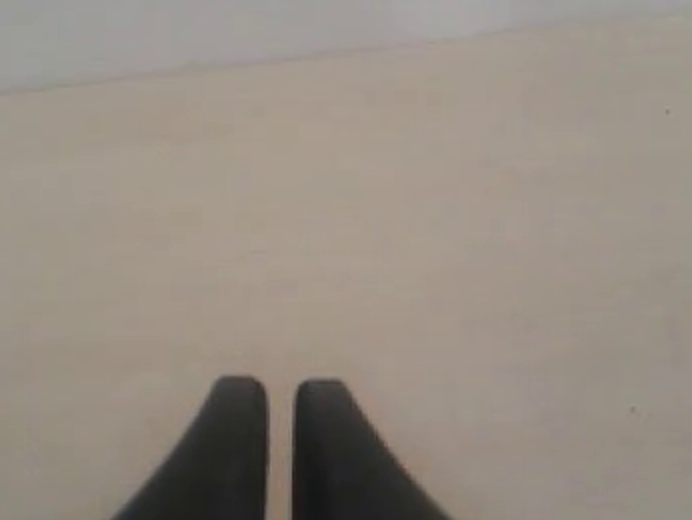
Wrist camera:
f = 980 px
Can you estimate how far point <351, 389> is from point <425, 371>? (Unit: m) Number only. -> 0.031
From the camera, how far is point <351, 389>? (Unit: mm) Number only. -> 396
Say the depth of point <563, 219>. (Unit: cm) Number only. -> 48.0
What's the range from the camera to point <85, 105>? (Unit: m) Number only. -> 0.630
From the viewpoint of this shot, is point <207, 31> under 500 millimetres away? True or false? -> False.
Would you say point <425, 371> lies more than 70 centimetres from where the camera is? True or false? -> False.
